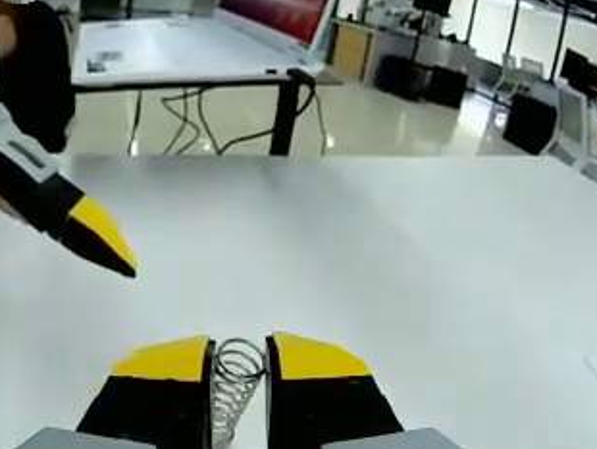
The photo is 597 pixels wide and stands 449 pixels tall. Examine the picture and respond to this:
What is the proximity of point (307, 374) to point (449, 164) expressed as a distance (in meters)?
0.68

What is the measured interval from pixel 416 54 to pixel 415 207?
189.66 inches

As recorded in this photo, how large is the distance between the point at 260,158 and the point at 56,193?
0.40 meters

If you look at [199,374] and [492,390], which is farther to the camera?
[492,390]

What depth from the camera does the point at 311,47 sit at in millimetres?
395

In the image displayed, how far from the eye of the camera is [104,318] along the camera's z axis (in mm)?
265

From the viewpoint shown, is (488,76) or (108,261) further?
(488,76)

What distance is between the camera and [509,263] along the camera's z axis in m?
0.44

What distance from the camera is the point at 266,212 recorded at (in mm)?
443

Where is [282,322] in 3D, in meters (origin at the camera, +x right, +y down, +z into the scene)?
(-0.011, 0.075, 0.307)

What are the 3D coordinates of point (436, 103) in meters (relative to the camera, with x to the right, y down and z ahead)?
(1.808, -1.473, 4.877)

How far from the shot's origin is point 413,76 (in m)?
4.68

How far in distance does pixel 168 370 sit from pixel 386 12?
18.704 feet

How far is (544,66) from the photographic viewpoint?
4.47 metres

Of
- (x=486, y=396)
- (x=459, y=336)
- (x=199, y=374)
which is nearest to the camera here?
(x=199, y=374)

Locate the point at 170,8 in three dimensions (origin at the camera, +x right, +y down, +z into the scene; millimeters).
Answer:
(-1611, -2797, 4587)

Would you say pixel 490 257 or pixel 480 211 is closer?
pixel 490 257

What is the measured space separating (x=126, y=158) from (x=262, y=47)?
22.5cm

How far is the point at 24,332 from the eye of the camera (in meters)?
0.23

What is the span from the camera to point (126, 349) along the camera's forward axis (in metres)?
0.25

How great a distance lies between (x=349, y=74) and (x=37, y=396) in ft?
16.99

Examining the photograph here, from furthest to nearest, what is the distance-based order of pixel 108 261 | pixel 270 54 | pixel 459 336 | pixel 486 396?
pixel 270 54
pixel 459 336
pixel 486 396
pixel 108 261

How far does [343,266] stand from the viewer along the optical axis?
0.39 meters
